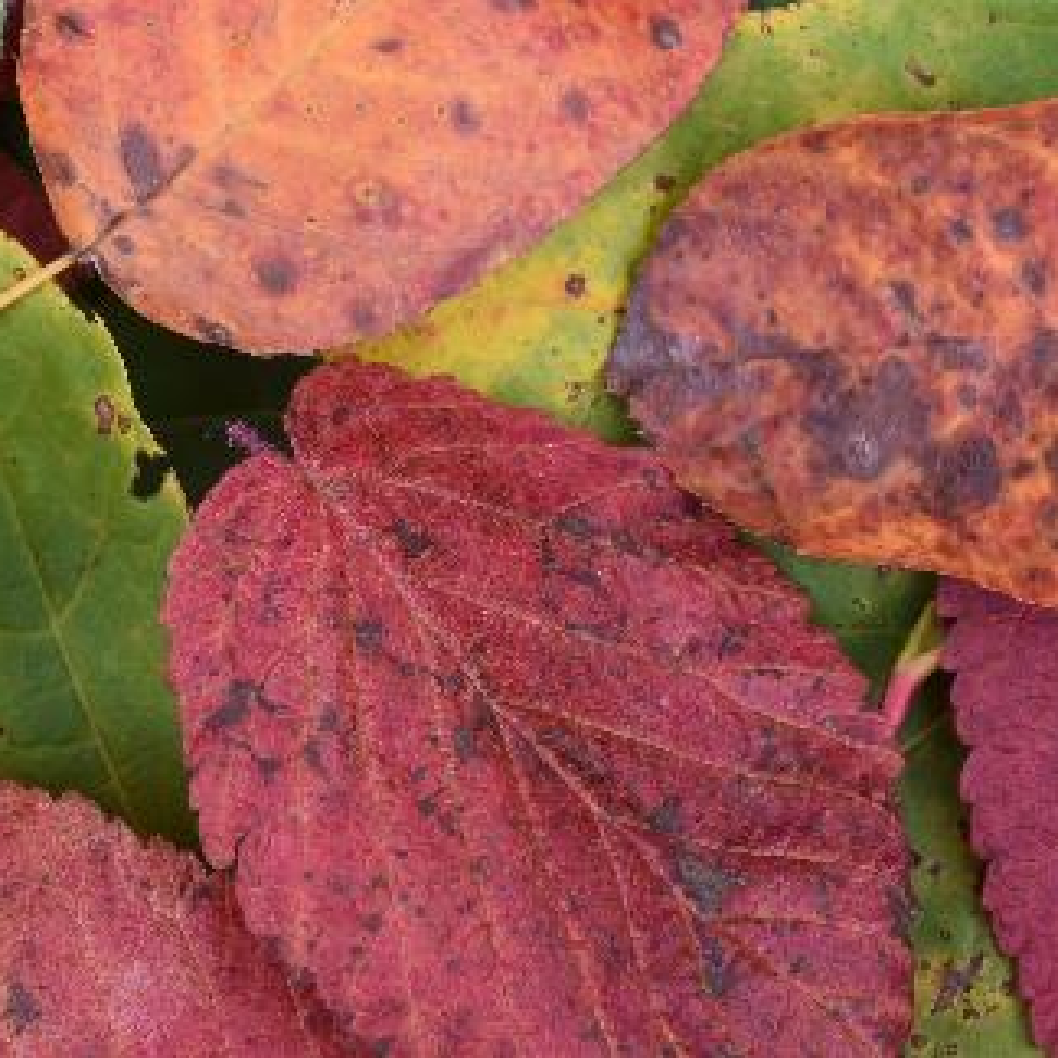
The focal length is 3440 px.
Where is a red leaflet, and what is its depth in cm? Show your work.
Position in the image: (527, 742)
Opposite edges: (213, 494), (899, 1036)
Size in the image = √((899 − 213)² + (1036 − 494)²) = 874 px
True size ≈ 7.0 cm
Depth = focal length × true size / size in the image = 3440 × 7.0 / 874 = 27.6 cm
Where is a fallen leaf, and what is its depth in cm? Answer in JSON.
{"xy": [899, 53], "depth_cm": 28.5}
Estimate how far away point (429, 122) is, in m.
0.271
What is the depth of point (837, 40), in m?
0.285
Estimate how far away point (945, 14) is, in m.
0.285
